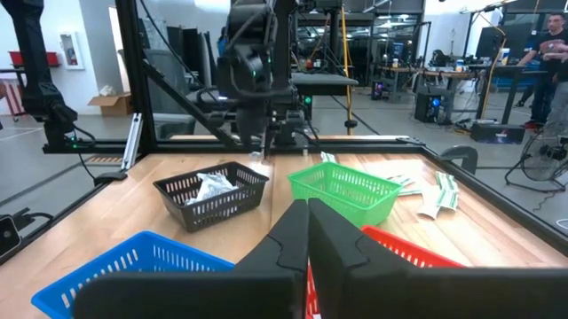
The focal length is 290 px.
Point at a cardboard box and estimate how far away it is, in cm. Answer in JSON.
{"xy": [115, 105], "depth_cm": 400.2}
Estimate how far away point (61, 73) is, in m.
3.791
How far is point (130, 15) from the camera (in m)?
0.674
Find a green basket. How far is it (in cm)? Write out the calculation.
Position in the image: (359, 194)
Opposite edges: (288, 175), (390, 209)
Size in pixels = √((390 - 288)² + (209 - 175)²) = 108 px
Physical size ≈ 17.0 cm
Distance from the camera = focal length × physical size / size in pixels = 290 × 17.0 / 108 = 45.6 cm
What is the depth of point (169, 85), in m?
0.743
